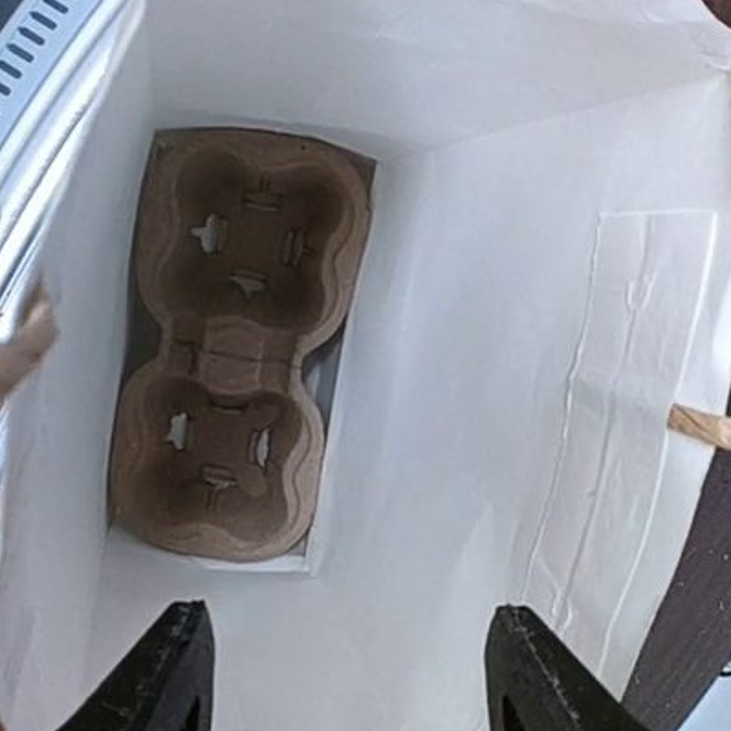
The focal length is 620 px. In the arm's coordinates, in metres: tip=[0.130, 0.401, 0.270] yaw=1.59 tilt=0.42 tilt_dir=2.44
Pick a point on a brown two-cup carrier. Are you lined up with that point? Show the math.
Brown two-cup carrier: at (231, 343)
Going straight down, the gripper lands at: (224, 382)
Offset right in the picture: about 0.004 m
Offset up in the picture: about 0.019 m
Picture right, in the arm's axes = (cos(yaw), sin(yaw)) = (cos(1.59), sin(1.59)) = (-0.019, 1.000)
Picture up, in the arm's axes = (-sin(yaw), cos(yaw)) = (-1.000, -0.019)
Move = offset right * picture right + offset up * picture up = 0.004 * (-0.019, 1.000) + 0.019 * (-1.000, -0.019) = (-0.019, 0.004) m
Goal = tip + move = (0.130, 0.401) + (-0.019, 0.004) = (0.111, 0.405) m
Length of the move = sqrt((-0.019)^2 + 0.004^2) = 0.019 m
Lined up (within 0.02 m)? 0.019 < 0.02, so yes
